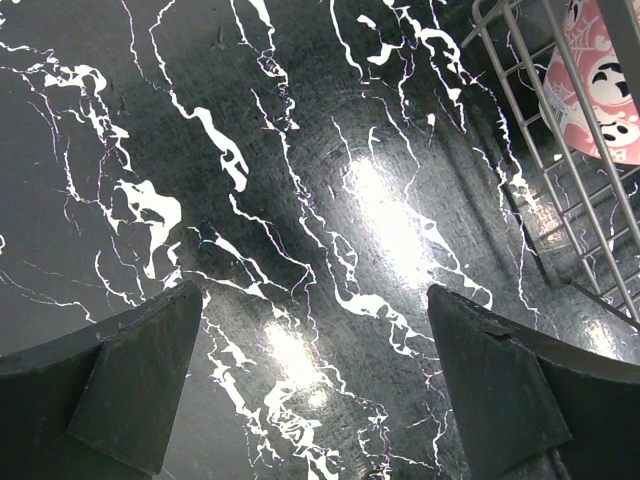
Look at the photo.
As seen in the photo, from the gripper the dish rack seen at (603,292) is off to the right.
In distance from the camera, the pink mug seen at (585,30) compared with the dish rack seen at (603,292) is closer.
Vertical direction in the photo, the pink mug seen at (585,30) to the dish rack seen at (603,292): down.
As seen in the photo, from the pink mug seen at (585,30) the gripper is off to the left.
